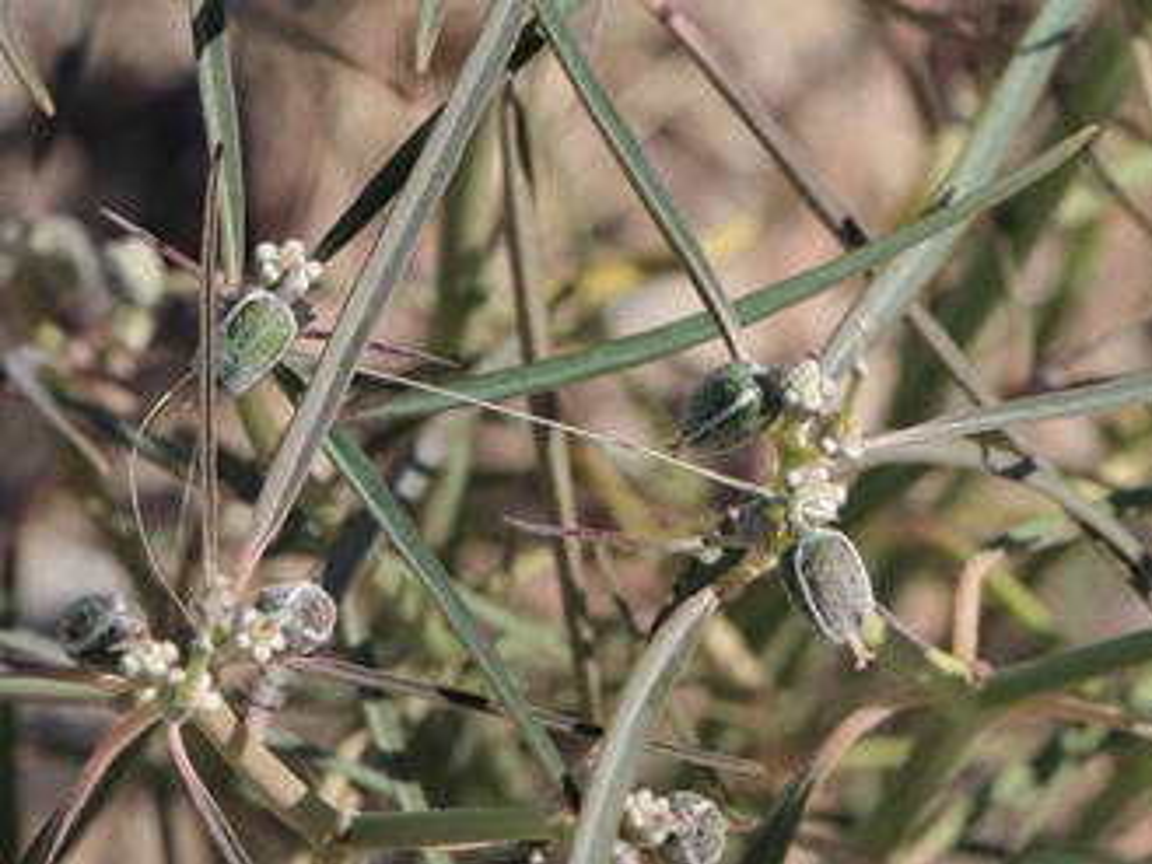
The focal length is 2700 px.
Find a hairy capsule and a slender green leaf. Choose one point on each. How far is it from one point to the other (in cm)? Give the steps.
Hairy capsule: at (828, 585), depth ~ 10.6 cm
Slender green leaf: at (751, 306), depth ~ 11.5 cm
Difference across the image ~ 1.2 cm
Depth difference = 11.5 - 10.6 = 0.9 cm
Distance = sqrt(difference across the image**2 + depth difference**2) = sqrt(1.2**2 + 0.9**2) = 1.5 cm
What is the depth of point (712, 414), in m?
0.108
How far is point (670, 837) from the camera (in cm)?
11.1
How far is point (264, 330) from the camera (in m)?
0.108
